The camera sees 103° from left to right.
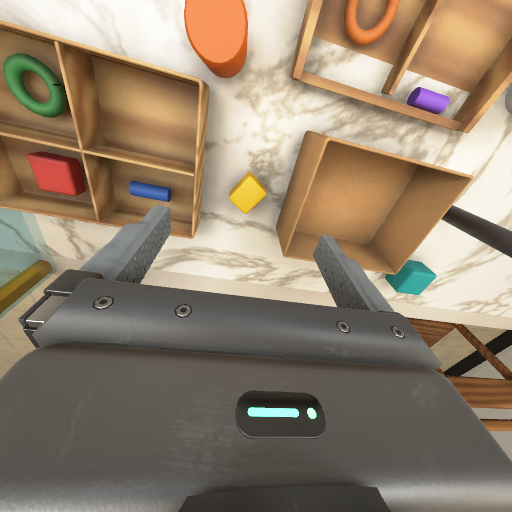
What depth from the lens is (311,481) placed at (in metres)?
0.035

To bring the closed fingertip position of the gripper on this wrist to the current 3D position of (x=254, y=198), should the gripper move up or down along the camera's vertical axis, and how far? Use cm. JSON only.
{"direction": "up", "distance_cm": 5.4}

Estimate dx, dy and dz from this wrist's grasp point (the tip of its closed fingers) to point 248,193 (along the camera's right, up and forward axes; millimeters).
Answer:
(-3, 59, 94)

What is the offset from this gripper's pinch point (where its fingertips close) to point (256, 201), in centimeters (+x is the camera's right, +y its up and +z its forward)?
(0.6, 5.1, 10.0)

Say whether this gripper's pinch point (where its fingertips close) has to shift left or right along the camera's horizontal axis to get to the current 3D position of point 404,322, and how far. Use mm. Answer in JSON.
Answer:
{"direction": "right", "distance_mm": 60}

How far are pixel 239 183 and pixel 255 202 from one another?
0.099ft

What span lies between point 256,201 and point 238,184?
0.099 feet

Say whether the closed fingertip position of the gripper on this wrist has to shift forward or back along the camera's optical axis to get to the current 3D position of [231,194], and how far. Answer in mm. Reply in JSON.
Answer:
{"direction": "forward", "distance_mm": 96}

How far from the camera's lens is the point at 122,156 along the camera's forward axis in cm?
20.7

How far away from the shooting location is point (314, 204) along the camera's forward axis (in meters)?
0.284

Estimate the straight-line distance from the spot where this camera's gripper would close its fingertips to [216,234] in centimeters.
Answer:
16.6

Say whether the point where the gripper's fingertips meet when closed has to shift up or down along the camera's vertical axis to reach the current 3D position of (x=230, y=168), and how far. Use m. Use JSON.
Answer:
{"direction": "up", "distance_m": 0.093}

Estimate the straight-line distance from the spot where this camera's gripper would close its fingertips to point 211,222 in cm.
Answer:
15.9

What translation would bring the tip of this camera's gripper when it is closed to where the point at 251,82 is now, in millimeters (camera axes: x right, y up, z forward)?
(1, 161, 56)

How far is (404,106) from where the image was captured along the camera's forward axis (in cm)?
21.4

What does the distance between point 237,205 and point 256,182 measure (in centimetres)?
3.6

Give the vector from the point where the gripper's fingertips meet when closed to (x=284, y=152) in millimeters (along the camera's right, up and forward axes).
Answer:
(40, 109, 95)

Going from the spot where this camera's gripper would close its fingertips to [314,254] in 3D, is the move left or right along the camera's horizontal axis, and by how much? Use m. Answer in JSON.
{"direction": "right", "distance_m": 0.052}

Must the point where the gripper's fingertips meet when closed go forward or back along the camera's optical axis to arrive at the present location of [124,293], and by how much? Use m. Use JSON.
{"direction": "back", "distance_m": 0.094}

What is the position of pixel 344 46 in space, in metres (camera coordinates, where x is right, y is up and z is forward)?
(0.085, 0.202, 0.195)
